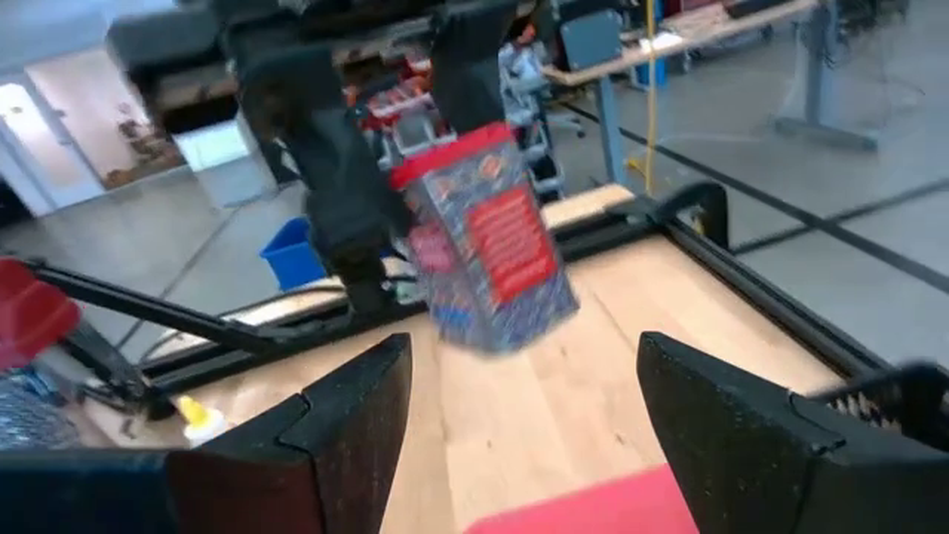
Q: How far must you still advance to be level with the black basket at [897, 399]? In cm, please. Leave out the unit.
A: 14.5
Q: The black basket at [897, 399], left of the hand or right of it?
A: right
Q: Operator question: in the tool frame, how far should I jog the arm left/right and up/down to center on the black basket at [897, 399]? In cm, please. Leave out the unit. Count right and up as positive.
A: [24.3, -11.8]
